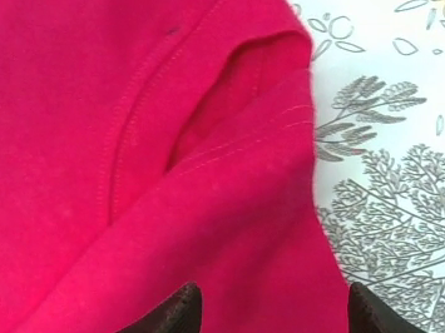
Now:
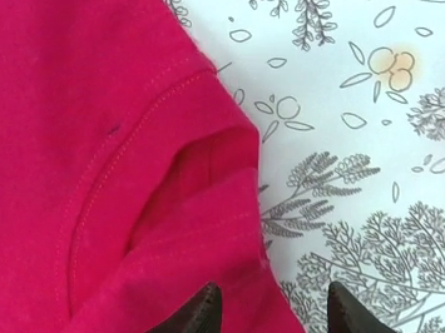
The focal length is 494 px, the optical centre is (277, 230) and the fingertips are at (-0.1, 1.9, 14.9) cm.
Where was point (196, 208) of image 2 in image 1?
[243, 116]
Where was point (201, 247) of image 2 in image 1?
[243, 153]
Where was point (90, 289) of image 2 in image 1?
[132, 195]
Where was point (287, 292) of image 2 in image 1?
[321, 218]
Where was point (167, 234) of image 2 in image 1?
[212, 142]
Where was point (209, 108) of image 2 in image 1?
[268, 10]
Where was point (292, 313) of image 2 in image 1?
[325, 239]
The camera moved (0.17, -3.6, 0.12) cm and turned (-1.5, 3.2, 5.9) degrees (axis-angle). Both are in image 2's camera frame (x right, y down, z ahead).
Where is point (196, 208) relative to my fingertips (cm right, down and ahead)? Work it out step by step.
Same point in image 1: (243, 116)
Lens distortion: small
With the camera's turn undone = (243, 116) rotated by (1.5, -3.2, -5.9) degrees = (202, 107)
Shift in y = 107 - 208 = -101 px
Pixels from centre = 107 - 230 = -123 px
Depth = (focal length * move down - pixels from centre * move ahead) / shift = (494 * (-3.6) - (-123) * 0.12) / (-101) = (-1778.4 - (-14.76)) / (-101) = -1763.64 / (-101) = 17.5 cm
Right of the camera = (x - centre x) * depth / focal length = (196 - 277) * 17.5 / 494 = -2.9 cm
Down from the camera = (y - centre y) * depth / focal length = (208 - 230) * 17.5 / 494 = -0.8 cm
From the fingertips = (right, down, depth) - fingertips = (-2.9, -0.8, 17.5) - (-0.1, 1.9, 14.9) = (-2.8, -2.7, 2.6) cm
Would closing now pinch that exact spot? no
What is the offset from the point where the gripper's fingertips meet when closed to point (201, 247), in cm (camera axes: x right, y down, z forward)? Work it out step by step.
Same point in image 1: (243, 153)
Lens distortion: small
With the camera's turn undone = (243, 153) rotated by (1.5, -3.2, -5.9) degrees = (206, 145)
Shift in y = 145 - 247 = -102 px
Pixels from centre = 145 - 230 = -85 px
Depth = (focal length * move down - pixels from centre * move ahead) / shift = (494 * (-3.6) - (-85) * 0.12) / (-102) = (-1778.4 - (-10.2)) / (-102) = -1768.2 / (-102) = 17.3 cm
Right of the camera = (x - centre x) * depth / focal length = (201 - 277) * 17.3 / 494 = -2.7 cm
Down from the camera = (y - centre y) * depth / focal length = (247 - 230) * 17.3 / 494 = 0.6 cm
From the fingertips = (right, down, depth) - fingertips = (-2.7, 0.6, 17.3) - (-0.1, 1.9, 14.9) = (-2.6, -1.3, 2.4) cm
Would closing now pinch that exact spot? no
